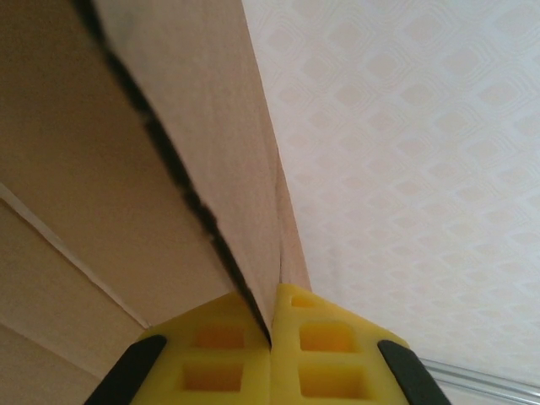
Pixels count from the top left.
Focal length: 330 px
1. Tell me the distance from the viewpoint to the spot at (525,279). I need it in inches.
about 18.0 in
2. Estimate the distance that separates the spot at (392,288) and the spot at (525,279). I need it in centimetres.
about 19.2 cm
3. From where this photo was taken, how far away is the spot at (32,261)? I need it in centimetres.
about 18.3 cm
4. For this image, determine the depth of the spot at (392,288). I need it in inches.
about 22.9 in
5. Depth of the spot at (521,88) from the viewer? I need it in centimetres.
about 30.1 cm
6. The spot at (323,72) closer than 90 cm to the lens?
yes
